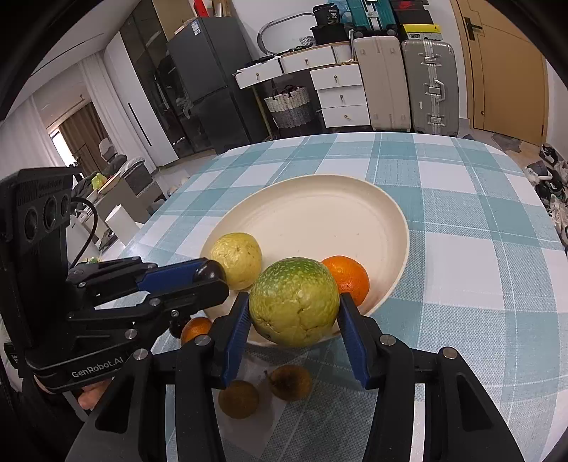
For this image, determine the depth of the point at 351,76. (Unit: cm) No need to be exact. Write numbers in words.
one hundred six centimetres

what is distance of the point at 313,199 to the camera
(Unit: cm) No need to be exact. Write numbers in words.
twenty-five centimetres

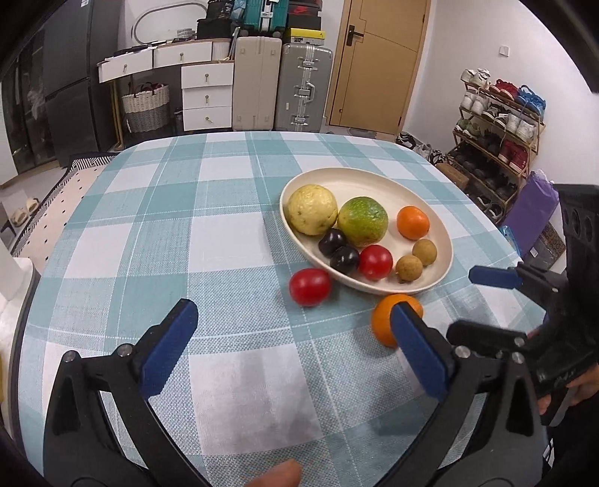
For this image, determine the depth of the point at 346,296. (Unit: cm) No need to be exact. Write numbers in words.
nineteen centimetres

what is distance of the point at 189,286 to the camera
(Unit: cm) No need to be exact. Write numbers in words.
seventeen centimetres

